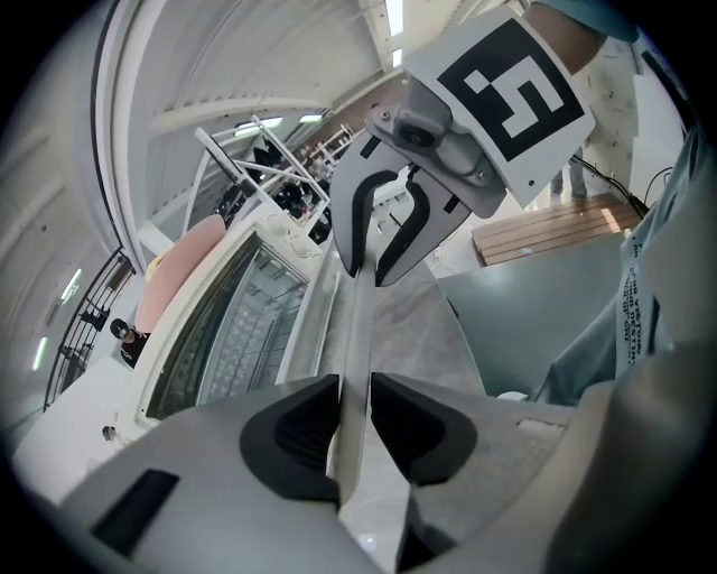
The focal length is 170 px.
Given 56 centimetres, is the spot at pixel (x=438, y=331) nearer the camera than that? Yes
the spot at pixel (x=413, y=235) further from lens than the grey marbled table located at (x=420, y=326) No
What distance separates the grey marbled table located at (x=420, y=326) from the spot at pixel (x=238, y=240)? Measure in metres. Around 0.320 metres.
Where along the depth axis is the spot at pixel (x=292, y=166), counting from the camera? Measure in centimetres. About 119.2 centimetres.
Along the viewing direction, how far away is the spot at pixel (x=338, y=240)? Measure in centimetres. I'd estimate 13.1 centimetres.
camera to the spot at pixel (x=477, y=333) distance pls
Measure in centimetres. 76.7 centimetres from the camera.
